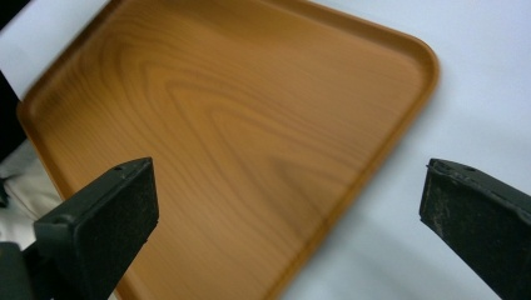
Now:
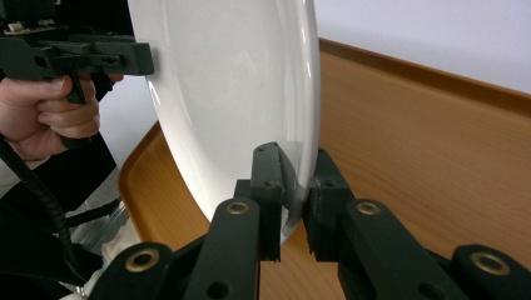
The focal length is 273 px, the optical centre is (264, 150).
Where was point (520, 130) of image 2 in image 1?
[348, 45]
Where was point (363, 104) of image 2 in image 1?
[247, 29]
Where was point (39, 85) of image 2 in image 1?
out of view
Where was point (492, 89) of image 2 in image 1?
[334, 13]
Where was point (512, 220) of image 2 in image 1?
[330, 108]
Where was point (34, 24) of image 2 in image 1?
out of view
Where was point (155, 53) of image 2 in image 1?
out of view
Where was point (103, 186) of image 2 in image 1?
[23, 152]
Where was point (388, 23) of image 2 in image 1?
out of view
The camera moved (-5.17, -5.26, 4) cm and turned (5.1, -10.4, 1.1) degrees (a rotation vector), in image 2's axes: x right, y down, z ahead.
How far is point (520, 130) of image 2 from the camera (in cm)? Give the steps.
Same point in image 1: (348, 45)
Lens distortion: small
Corrected for the turn = (348, 45) rotated by (-5.1, 10.4, -1.1) degrees = (400, 63)
Parallax in x = 400 - 520 = -120 px
Pixels from centre = 400 - 264 = 136 px
Depth = (focal length * move right - pixels from centre * move ahead) / parallax = (273 * (-5.17) - 136 * 4) / (-120) = (-1411.41 - 544) / (-120) = -1955.41 / (-120) = 16.3 cm
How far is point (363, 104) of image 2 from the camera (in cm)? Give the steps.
Same point in image 1: (247, 29)
Lens distortion: small
Corrected for the turn = (247, 29) rotated by (-5.1, 10.4, -1.1) degrees = (294, 56)
Parallax in x = 294 - 363 = -69 px
Pixels from centre = 294 - 264 = 30 px
Depth = (focal length * move right - pixels from centre * move ahead) / parallax = (273 * (-5.17) - 30 * 4) / (-69) = (-1411.41 - 120) / (-69) = -1531.41 / (-69) = 22.2 cm
